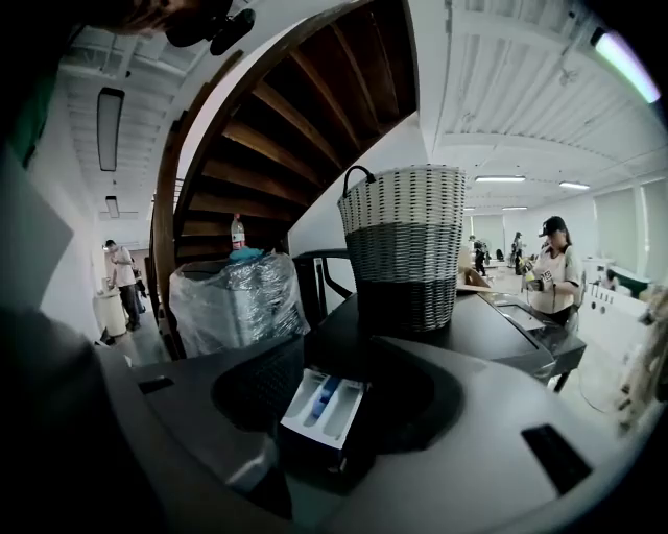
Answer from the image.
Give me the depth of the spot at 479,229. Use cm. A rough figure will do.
465 centimeters.
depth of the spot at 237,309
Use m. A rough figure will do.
0.54 meters.
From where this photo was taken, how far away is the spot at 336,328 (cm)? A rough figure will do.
48 centimeters.
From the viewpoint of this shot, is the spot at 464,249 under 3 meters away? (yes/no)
Yes.
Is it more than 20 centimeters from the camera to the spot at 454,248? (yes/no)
Yes.
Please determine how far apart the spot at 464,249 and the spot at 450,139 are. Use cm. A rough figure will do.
175 centimeters.
